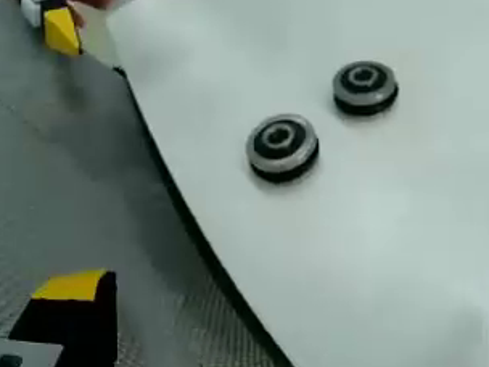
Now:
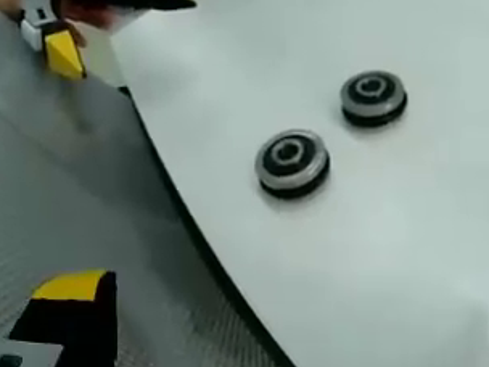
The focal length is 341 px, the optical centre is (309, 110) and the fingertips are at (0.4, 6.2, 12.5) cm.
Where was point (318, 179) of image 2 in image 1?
[308, 163]
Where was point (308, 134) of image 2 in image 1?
[298, 119]
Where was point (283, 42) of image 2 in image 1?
[279, 27]
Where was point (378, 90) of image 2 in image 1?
[370, 80]
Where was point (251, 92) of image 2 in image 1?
[245, 75]
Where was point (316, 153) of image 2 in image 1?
[306, 138]
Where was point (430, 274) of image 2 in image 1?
[419, 268]
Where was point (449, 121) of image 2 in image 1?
[441, 115]
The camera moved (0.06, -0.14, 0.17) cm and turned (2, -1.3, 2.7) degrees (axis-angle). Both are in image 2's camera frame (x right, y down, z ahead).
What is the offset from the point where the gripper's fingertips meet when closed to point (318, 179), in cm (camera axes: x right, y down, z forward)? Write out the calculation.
Match in image 1: (308, 163)
Lens distortion: small
Corrected for the turn = (308, 163) rotated by (-2, 1.3, -2.7) degrees = (319, 175)
Parallax in y = 175 - 179 = -4 px, too small to triangulate
Depth by eye ~ 18.2 cm
Right of the camera = (x - centre x) * depth / focal length = (318 - 309) * 18.2 / 341 = 0.5 cm
Down from the camera = (y - centre y) * depth / focal length = (179 - 110) * 18.2 / 341 = 3.7 cm
From the fingertips = (right, down, depth) - fingertips = (0.5, 3.7, 18.2) - (0.4, 6.2, 12.5) = (0.1, -2.5, 5.7) cm
If I closed now, would that point be between the fingertips? no
